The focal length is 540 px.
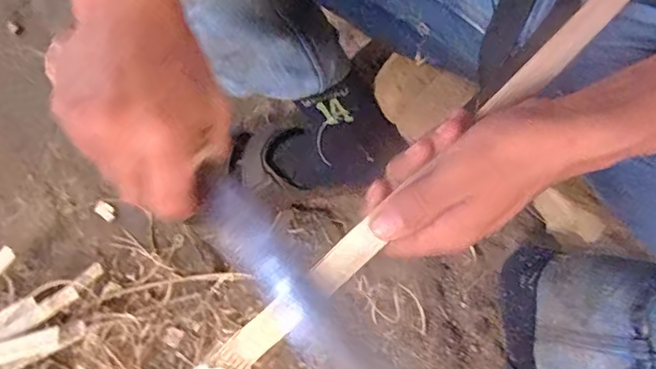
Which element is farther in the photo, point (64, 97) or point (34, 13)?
point (34, 13)

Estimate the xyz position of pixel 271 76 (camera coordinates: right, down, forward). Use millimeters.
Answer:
(-49, -96, 505)

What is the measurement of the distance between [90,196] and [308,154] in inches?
11.52

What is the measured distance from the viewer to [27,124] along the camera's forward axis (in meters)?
0.760

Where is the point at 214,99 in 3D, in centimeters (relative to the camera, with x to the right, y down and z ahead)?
(-6.2, -4.7, 31.5)

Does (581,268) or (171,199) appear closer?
(171,199)

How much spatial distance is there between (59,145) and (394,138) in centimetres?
43.5

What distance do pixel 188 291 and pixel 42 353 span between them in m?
0.155

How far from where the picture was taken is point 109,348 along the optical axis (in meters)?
0.600

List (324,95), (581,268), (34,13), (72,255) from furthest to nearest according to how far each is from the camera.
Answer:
(34,13) → (72,255) → (324,95) → (581,268)

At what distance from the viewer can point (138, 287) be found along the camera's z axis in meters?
0.631

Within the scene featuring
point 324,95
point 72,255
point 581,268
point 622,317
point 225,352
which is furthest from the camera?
point 72,255

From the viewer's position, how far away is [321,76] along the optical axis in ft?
1.699

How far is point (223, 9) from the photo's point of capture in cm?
46.9

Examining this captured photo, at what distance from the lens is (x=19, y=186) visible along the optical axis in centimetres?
71.7

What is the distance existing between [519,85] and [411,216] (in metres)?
0.097

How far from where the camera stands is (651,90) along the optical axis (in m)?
0.262

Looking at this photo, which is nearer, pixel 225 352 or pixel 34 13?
pixel 225 352

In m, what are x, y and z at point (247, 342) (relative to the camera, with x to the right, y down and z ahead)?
(-0.040, 0.082, 0.278)

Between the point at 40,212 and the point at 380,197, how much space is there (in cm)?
55.8

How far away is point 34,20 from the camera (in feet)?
2.754

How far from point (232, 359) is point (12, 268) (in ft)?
1.612

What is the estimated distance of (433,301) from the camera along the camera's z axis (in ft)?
1.937
